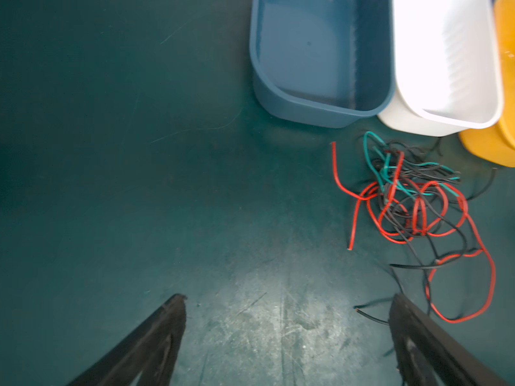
### Work out how much the end effector should move sideways and vertically to point at the blue tub near <321, 44>. (in inches)
right 2.1 and up 4.6

### With 18 inches more along my pointing direction, would I still be short of the blue tub near <321, 44>?
No.

### Is the fingertip distance to the white plastic tub near <447, 98> shorter than 9 inches?
No.

